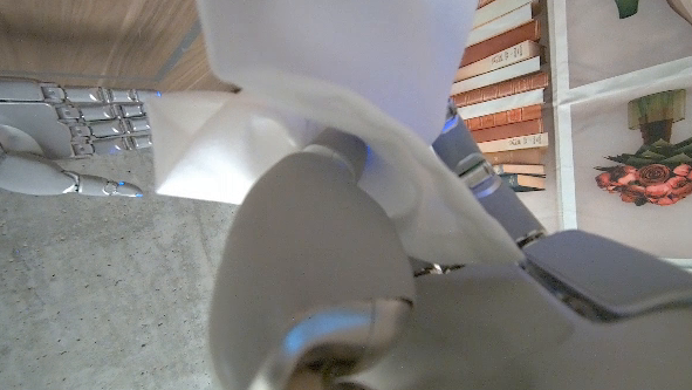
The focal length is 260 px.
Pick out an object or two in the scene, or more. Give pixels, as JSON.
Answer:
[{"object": "napkin", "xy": [329, 116]}]

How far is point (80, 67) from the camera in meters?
0.467

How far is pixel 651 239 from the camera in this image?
0.964ft

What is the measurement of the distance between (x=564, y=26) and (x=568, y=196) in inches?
7.25

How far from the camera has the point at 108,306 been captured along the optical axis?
2.234 ft

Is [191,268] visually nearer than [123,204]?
No

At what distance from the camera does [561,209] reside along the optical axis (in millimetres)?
338

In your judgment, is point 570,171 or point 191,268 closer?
point 570,171

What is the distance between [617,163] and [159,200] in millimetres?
997

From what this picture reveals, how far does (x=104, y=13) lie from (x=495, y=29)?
19.73 inches

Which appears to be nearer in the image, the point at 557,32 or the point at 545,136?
the point at 557,32

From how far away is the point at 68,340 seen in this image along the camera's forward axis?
24.63 inches

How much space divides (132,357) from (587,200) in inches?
41.51

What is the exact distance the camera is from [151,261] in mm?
757

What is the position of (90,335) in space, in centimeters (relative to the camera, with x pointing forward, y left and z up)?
(65.3, 64.1, -32.6)

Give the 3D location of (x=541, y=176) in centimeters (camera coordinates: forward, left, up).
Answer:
(34.4, -26.4, 2.3)

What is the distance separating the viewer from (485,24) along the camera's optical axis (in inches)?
13.68

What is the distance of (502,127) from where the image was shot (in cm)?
36.2
